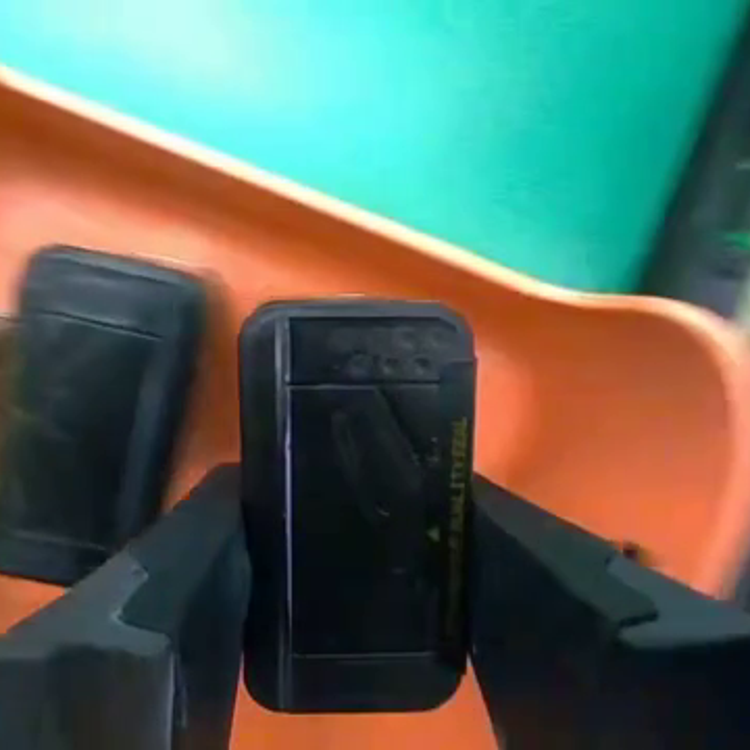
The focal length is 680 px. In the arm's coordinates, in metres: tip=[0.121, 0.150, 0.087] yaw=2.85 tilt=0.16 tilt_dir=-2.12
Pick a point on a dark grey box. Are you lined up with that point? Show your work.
Dark grey box: at (359, 417)
Going straight down, the gripper lands at: (345, 492)
Offset right in the image ≈ -0.001 m
Offset up in the image ≈ 0.018 m
Image right, in the arm's axes = (cos(yaw), sin(yaw)) = (cos(2.85), sin(2.85)) = (-0.958, 0.287)
Image up, in the arm's axes = (-sin(yaw), cos(yaw)) = (-0.287, -0.958)
Move = offset right × image right + offset up × image up = -0.001 × (-0.958, 0.287) + 0.018 × (-0.287, -0.958) = (-0.004, -0.018) m
New position = tip + move = (0.121, 0.150) + (-0.004, -0.018) = (0.117, 0.132) m
Distance to move = √((-0.004)² + (-0.018)²) = 0.018 m
Lined up (within 0.02 m)? 0.018 < 0.02, so yes
